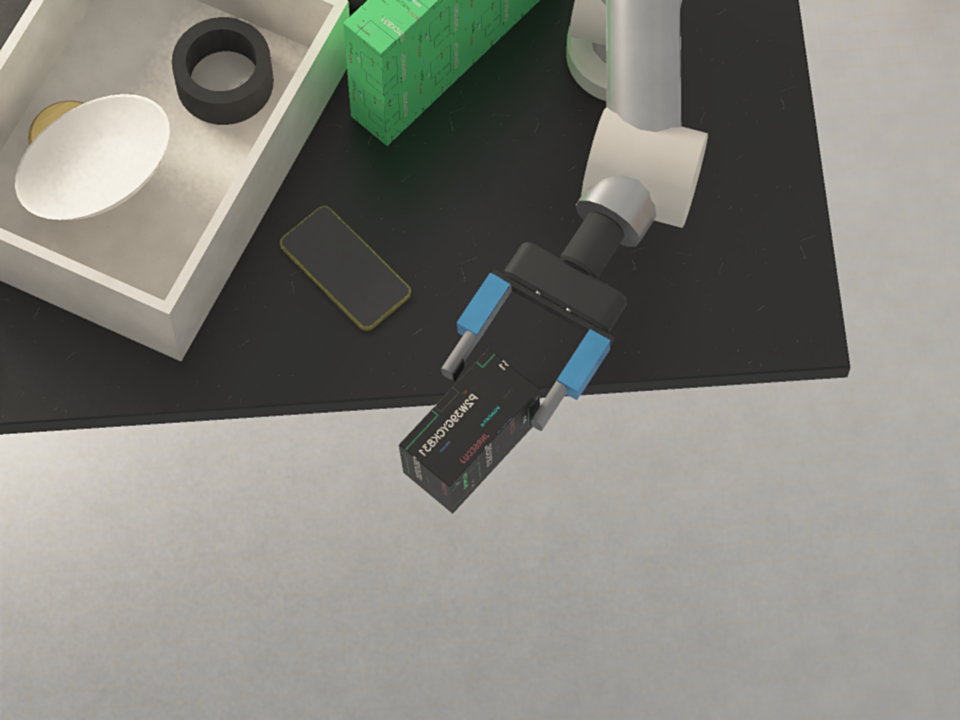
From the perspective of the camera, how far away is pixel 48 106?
282.7 centimetres

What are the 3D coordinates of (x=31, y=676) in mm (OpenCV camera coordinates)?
(-591, 417, 3483)

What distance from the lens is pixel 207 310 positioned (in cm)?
276.4

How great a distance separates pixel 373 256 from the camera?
9.149ft

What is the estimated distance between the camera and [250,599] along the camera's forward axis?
3526 millimetres

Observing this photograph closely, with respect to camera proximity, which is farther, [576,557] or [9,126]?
[576,557]

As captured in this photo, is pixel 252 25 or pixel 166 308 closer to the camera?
pixel 166 308

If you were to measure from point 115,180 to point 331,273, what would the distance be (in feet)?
0.803

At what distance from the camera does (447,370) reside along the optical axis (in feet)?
8.196

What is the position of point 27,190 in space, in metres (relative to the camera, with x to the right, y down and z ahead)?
(-0.472, -0.177, 2.759)

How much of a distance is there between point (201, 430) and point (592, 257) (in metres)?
1.213

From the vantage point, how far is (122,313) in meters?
2.701

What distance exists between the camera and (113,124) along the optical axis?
2.800m

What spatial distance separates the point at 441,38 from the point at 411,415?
96.0 centimetres

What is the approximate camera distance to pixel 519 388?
2457 mm

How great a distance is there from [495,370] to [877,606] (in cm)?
122.2

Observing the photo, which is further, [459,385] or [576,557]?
[576,557]

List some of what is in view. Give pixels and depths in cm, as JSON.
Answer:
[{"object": "phone", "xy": [345, 268], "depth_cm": 278.3}, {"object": "bowl", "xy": [92, 157], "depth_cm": 279.1}]
